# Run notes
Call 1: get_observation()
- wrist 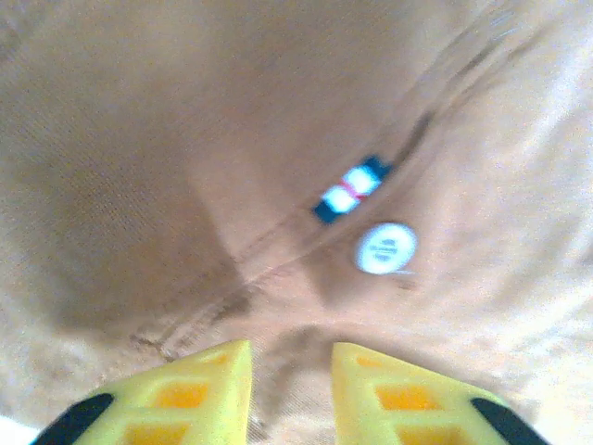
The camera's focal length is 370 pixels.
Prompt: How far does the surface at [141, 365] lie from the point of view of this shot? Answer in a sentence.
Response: It's roughly 99 mm from the lens.

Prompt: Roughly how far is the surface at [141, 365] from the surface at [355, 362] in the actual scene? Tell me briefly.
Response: About 59 mm apart.

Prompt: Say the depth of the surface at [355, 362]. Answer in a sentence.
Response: I'd estimate 78 mm.

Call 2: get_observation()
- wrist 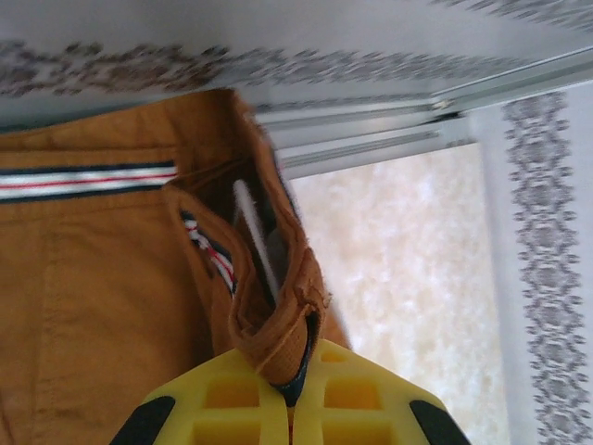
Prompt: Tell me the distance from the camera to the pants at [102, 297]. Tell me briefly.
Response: 228 mm, roughly.

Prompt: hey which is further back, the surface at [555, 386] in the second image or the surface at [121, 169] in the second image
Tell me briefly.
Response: Farther: the surface at [555, 386] in the second image

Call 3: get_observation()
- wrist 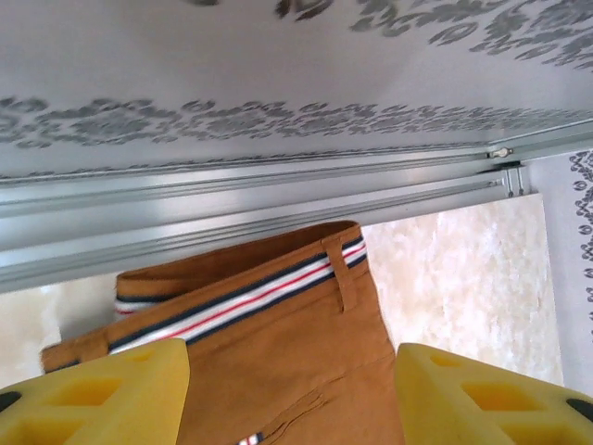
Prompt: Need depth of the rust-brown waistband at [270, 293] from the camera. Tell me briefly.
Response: Depth: 234 mm.

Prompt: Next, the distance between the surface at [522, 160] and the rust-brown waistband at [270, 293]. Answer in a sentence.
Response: My estimate is 470 mm.

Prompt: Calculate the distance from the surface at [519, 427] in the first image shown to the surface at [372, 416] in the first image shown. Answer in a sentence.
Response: It's about 23 mm.

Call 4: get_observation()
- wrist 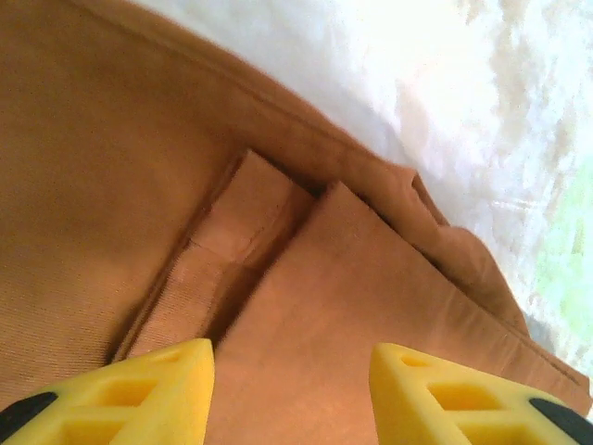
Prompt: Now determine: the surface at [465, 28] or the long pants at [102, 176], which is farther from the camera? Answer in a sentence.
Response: It's the surface at [465, 28].

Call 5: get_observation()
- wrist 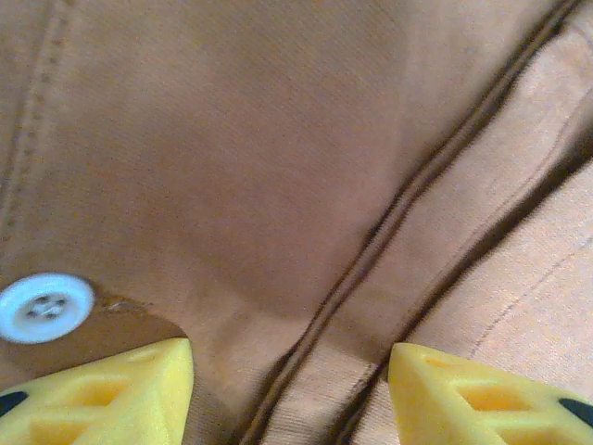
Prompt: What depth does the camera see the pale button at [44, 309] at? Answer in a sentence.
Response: That's 74 mm.

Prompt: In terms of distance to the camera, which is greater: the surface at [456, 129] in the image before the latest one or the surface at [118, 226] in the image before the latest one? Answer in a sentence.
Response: My answer is the surface at [456, 129] in the image before the latest one.

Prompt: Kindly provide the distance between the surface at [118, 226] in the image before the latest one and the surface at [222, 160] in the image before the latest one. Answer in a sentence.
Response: My estimate is 41 mm.

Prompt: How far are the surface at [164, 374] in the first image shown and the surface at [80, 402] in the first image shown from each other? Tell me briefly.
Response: Roughly 15 mm.

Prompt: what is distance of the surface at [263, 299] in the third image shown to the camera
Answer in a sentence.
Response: The depth is 231 mm.

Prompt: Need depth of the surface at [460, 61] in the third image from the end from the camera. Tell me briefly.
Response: Close to 144 mm.

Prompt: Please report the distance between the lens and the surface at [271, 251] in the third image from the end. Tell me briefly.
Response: Roughly 264 mm.

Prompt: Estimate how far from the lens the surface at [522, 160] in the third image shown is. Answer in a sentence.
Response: The camera is 520 mm from the surface at [522, 160] in the third image shown.

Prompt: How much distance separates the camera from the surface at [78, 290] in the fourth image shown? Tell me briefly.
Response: 117 mm, roughly.

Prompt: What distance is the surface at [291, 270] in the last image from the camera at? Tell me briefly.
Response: Somewhere near 85 mm.

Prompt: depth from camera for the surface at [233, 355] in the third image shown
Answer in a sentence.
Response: It's 226 mm away.

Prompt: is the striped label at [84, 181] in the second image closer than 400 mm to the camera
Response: Yes.

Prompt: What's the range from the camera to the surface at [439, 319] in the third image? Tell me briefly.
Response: 378 mm.

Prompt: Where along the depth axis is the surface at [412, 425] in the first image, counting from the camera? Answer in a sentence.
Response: Its depth is about 58 mm.

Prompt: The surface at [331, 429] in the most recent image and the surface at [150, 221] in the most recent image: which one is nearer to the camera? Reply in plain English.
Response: The surface at [150, 221] in the most recent image, I think.

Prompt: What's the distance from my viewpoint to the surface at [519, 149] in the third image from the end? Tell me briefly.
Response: About 502 mm from the camera.

